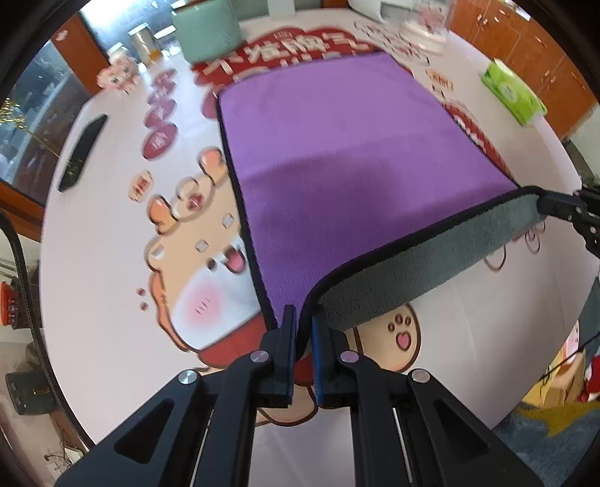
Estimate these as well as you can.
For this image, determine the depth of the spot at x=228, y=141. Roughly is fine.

214mm

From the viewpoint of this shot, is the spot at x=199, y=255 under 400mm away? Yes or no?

yes

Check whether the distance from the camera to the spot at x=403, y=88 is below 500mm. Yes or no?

yes

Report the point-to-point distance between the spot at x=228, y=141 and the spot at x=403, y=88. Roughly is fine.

242mm

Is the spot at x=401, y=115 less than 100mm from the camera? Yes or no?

no

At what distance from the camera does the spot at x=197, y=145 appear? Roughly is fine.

222mm

